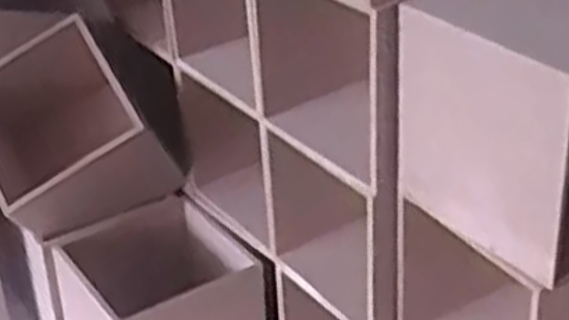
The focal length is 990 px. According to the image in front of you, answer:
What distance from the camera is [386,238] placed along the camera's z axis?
1.841 feet

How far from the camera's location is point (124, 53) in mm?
759

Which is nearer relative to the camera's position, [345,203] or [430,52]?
[430,52]

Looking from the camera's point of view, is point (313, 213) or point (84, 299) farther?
point (84, 299)

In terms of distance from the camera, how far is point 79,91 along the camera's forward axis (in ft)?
2.552

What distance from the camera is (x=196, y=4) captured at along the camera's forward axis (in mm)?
692

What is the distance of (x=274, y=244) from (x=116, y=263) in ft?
0.468

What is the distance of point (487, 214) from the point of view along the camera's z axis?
1.583ft

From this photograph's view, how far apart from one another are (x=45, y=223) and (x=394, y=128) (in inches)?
11.54

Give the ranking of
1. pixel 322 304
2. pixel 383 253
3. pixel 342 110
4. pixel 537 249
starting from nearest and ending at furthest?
pixel 537 249 < pixel 383 253 < pixel 342 110 < pixel 322 304

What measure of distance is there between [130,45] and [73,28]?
0.046 meters

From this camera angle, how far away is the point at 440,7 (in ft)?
1.577

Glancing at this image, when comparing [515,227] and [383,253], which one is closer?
[515,227]

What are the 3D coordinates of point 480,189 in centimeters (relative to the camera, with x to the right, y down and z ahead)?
(9.4, 1.4, 47.9)

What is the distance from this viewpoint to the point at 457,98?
46.5cm

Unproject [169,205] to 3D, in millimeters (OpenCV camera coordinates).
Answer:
(-88, 34, 756)

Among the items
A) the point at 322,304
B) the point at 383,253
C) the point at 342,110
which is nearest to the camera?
the point at 383,253

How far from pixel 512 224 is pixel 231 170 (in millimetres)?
314

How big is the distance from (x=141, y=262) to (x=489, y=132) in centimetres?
37.4

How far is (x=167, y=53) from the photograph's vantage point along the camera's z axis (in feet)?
2.315

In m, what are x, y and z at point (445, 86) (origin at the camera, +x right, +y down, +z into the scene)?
(0.076, -0.034, 0.469)

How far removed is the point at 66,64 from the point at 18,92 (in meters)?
0.041

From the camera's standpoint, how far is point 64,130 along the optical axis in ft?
2.620
